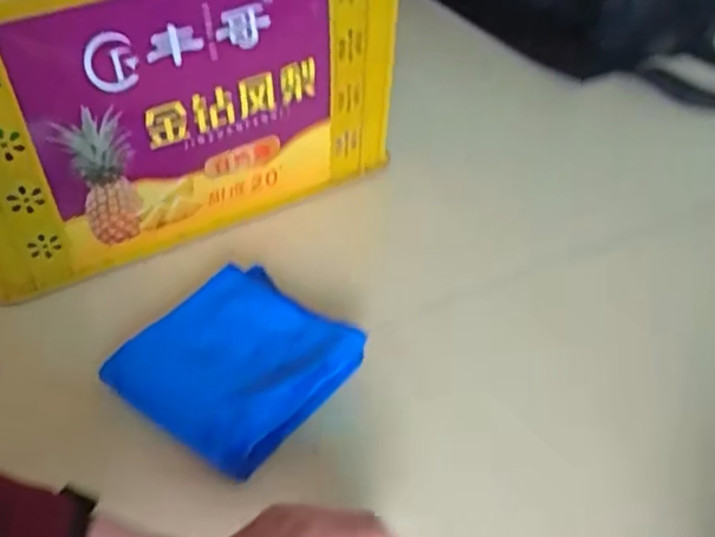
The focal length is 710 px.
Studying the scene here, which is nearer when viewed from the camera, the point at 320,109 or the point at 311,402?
the point at 311,402

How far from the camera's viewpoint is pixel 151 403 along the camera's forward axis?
1.844 feet

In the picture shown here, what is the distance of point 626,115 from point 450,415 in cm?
53.7

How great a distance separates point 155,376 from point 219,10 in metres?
0.312

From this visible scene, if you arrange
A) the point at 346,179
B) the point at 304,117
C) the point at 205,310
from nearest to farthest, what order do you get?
the point at 205,310 → the point at 304,117 → the point at 346,179

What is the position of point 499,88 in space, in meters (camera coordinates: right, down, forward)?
(0.191, -0.244, 0.970)

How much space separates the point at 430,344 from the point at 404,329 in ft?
0.093

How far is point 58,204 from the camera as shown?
0.630m

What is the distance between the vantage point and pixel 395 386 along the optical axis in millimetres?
670

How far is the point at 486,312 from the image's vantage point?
2.239ft

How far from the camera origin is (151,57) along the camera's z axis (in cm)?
59.0

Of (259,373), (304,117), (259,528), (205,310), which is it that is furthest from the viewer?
(304,117)

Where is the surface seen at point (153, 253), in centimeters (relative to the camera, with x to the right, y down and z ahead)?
(-21.1, -1.5, 72.3)

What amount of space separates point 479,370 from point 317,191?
0.284m

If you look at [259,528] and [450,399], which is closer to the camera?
[259,528]

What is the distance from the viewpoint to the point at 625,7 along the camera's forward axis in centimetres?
115.8

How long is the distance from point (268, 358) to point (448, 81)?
0.531 metres

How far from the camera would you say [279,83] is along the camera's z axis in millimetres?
683

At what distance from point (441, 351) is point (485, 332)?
47 mm

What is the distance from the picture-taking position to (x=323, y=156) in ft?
2.602

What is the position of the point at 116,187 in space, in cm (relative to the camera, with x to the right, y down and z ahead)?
(-22.4, -7.5, 65.0)

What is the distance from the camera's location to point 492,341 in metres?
0.677

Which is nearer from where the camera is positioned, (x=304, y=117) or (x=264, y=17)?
(x=264, y=17)
